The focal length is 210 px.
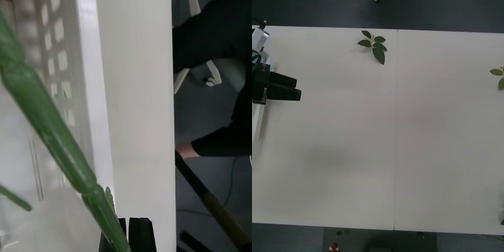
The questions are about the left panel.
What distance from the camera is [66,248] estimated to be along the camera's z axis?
22.0cm

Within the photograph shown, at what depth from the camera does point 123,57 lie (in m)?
0.284

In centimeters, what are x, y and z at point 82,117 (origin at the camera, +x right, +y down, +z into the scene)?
(-3.4, -0.7, 16.1)

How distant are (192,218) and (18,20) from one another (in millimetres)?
1684

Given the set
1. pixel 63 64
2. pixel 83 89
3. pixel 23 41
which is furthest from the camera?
pixel 23 41

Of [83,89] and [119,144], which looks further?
[119,144]

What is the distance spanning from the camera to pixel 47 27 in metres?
0.193

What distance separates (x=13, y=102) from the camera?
0.694 ft

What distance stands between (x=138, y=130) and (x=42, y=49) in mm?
170

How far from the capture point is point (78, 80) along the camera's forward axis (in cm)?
15.5

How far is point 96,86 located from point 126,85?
0.145 m

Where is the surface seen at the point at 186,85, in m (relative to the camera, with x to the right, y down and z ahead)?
(0.394, -0.265, 1.343)

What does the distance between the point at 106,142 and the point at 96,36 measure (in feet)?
0.260

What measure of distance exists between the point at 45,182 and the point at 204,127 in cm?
140.2

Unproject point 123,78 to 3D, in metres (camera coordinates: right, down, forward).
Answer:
(-0.004, -0.067, 0.288)

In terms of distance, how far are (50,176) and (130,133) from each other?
0.125 m

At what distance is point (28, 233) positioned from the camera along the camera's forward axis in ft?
0.746

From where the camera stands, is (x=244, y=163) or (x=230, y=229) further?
(x=244, y=163)

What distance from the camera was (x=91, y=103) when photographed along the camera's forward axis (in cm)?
15.2

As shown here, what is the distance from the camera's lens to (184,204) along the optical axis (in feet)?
4.899

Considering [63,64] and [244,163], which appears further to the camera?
[244,163]

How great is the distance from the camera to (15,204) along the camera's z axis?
0.224 meters

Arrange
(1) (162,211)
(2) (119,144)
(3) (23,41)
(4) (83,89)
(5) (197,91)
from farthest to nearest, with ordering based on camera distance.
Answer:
(5) (197,91), (1) (162,211), (2) (119,144), (3) (23,41), (4) (83,89)
